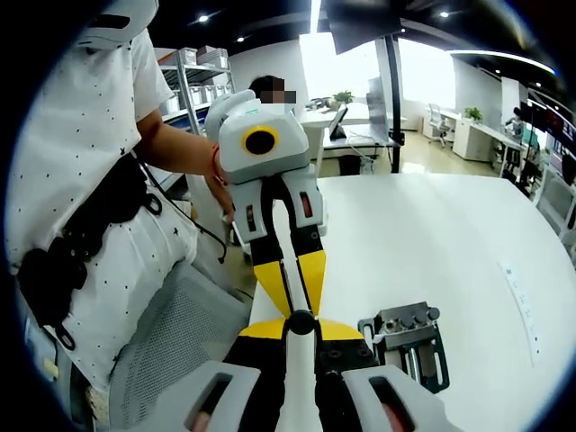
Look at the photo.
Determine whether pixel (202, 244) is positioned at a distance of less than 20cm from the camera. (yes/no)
No
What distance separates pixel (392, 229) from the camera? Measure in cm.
Approximately 41.6cm
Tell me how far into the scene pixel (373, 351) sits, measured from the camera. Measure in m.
Approximately 0.227m
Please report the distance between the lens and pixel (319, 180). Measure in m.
Approximately 0.647m
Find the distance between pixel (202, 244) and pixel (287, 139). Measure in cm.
Approximately 26.5cm
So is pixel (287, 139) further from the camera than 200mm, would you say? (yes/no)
No
